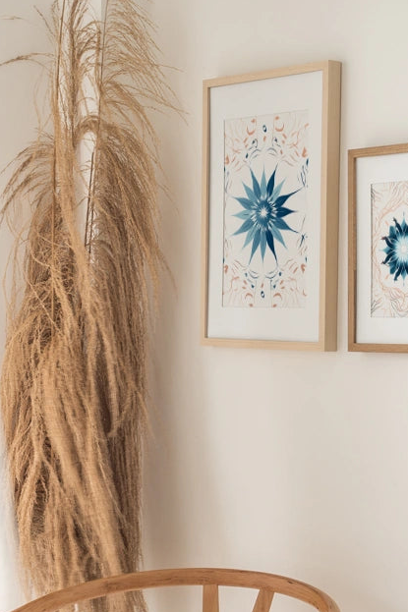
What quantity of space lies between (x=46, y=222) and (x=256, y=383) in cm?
51

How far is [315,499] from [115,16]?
1042 millimetres

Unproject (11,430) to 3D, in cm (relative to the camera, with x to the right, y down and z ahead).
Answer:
(-36, 23, 210)

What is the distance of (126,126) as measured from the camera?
2.33m

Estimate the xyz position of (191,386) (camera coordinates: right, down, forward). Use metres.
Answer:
(-0.03, 0.16, 2.28)

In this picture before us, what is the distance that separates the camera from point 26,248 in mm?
2223

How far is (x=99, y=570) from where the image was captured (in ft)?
6.94

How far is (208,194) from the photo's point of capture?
2.23 m

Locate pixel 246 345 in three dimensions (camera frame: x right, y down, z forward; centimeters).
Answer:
(8, 8, 214)

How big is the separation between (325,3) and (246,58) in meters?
0.20

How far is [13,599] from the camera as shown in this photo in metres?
2.11

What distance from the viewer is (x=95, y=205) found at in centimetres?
218

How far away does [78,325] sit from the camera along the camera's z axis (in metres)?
2.10

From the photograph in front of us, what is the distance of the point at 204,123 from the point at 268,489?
0.73 meters

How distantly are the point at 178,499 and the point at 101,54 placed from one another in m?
0.91

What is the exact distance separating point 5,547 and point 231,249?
0.72 metres

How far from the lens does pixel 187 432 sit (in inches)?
89.7

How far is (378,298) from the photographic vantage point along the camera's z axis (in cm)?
195
